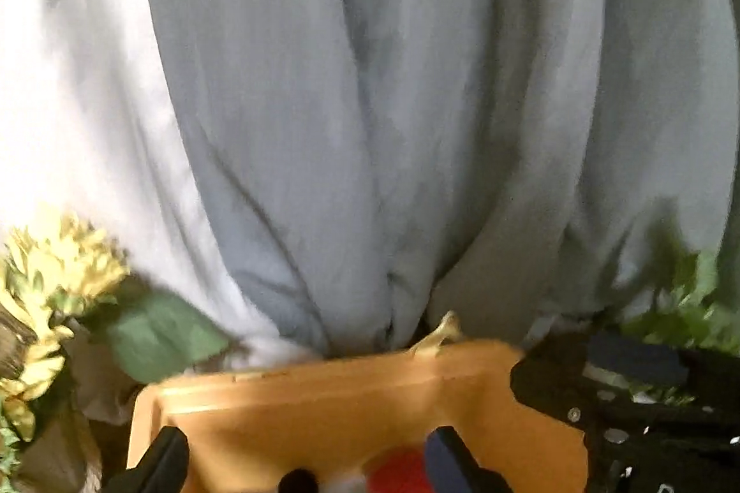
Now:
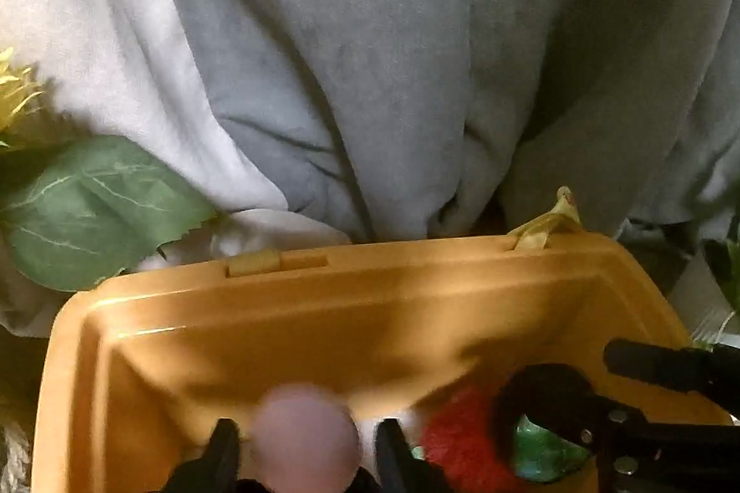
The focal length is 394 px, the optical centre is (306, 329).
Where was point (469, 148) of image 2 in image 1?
[395, 290]
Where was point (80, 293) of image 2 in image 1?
[150, 384]
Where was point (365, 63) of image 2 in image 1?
[316, 247]
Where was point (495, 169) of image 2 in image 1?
[417, 301]
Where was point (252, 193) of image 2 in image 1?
[252, 326]
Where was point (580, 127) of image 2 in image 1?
[470, 265]
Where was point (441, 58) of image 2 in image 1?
[363, 240]
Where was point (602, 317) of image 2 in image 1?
[497, 398]
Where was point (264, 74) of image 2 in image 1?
[259, 244]
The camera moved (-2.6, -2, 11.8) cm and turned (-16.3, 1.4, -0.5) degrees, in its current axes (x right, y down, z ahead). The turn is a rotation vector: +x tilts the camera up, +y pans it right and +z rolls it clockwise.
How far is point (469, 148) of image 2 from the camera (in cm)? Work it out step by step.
Match in image 1: (395, 290)
Lens distortion: too large to triangulate
Depth ≈ 20.7 cm
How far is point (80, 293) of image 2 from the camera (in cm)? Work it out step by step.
Match in image 1: (150, 384)
Lens distortion: too large to triangulate
Depth ≈ 13.3 cm
